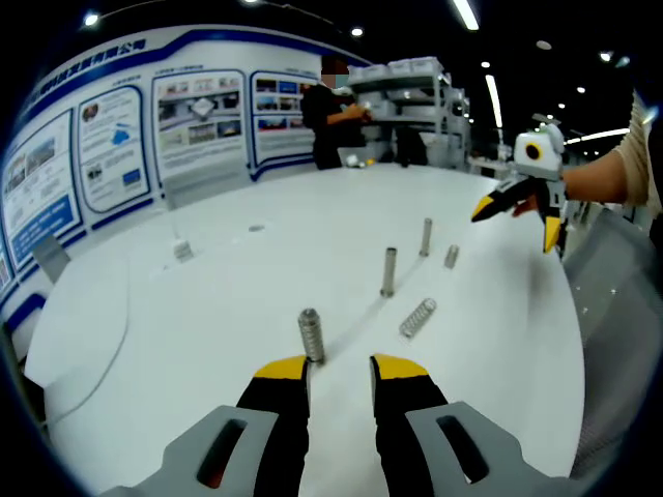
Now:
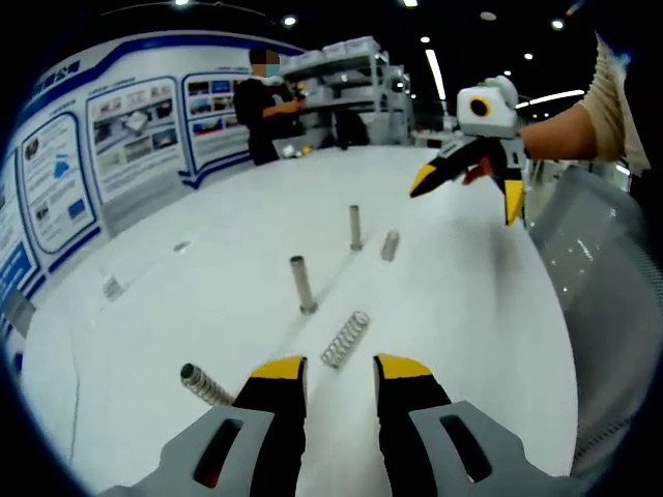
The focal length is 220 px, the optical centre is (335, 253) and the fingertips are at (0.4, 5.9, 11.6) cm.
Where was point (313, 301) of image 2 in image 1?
[392, 288]
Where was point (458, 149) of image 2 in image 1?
[512, 186]
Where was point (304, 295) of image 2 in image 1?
[387, 281]
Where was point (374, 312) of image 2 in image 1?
[438, 302]
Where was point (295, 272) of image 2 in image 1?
[388, 260]
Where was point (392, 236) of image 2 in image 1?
[453, 249]
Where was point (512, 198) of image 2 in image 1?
[550, 231]
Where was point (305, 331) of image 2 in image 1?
[382, 310]
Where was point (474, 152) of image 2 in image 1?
[525, 190]
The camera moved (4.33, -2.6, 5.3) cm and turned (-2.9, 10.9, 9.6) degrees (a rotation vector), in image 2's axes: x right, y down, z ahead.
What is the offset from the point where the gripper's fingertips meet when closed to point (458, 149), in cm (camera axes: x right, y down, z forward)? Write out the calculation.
Match in image 1: (512, 186)
Lens distortion: too large to triangulate
Estimated depth ≈ 21.8 cm
Right of the camera ≈ 15.1 cm
Down from the camera ≈ -12.8 cm
From the fingertips = (right, down, depth) - fingertips = (15.1, -12.8, 21.8) - (0.4, 5.9, 11.6) = (14.7, -18.7, 10.2) cm
Between the fingers? no
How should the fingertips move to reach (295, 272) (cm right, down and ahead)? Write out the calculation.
Match in image 1: (388, 260)
Lens distortion: small
Corrected for the turn = (388, 260) rotated by (2.9, -10.9, -9.6) degrees = (345, 244)
Parallax in x = 345 - 295 = 50 px
Pixels from centre = 345 - 335 = 10 px
Depth = (focal length * move right - pixels from centre * move ahead) / parallax = (220 * 4.33 - 10 * 5.3) / 50 = (952.6 - 53) / 50 = 899.6 / 50 = 18.0 cm
Right of the camera = (x - centre x) * depth / focal length = (295 - 335) * 18.0 / 220 = -3.3 cm
Down from the camera = (y - centre y) * depth / focal length = (272 - 253) * 18.0 / 220 = 1.6 cm
From the fingertips = (right, down, depth) - fingertips = (-3.3, 1.6, 18.0) - (0.4, 5.9, 11.6) = (-3.7, -4.3, 6.4) cm
Between the fingers? no
